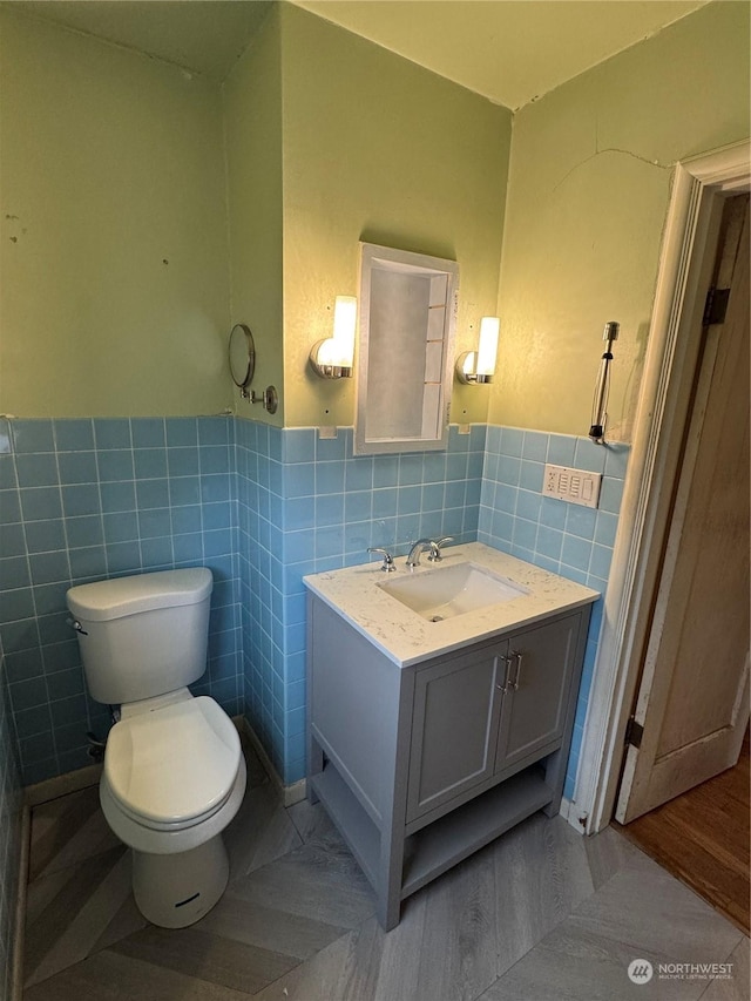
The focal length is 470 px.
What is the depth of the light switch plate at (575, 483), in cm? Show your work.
Edge pixels: (542, 480), (600, 492)
True span ≈ 19.5 cm
Span in pixels = sqrt((600 - 542)^2 + (492 - 480)^2) = 59 px
Distance = focal length * true span / span in pixels = 470 * 19.5 / 59 = 155.3 cm
